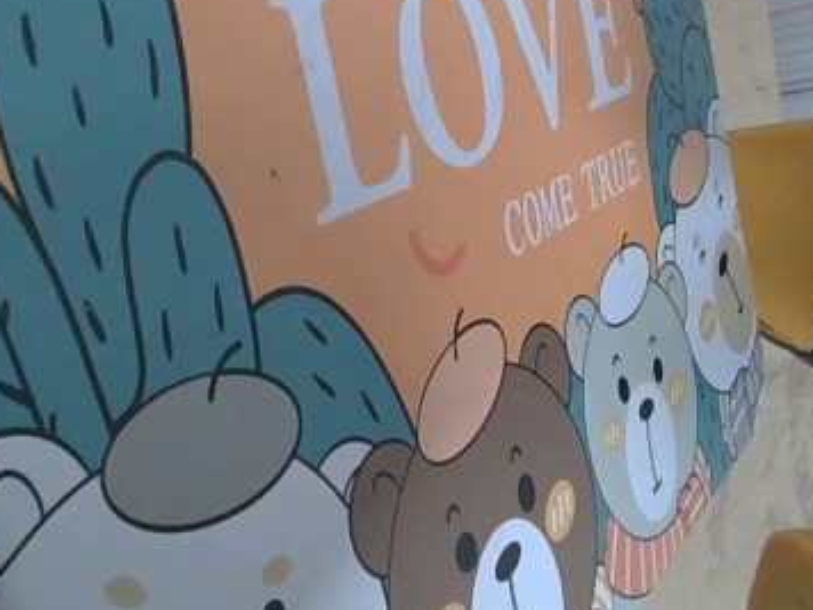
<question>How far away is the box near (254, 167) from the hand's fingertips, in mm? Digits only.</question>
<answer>43</answer>
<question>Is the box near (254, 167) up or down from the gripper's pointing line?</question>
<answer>up</answer>
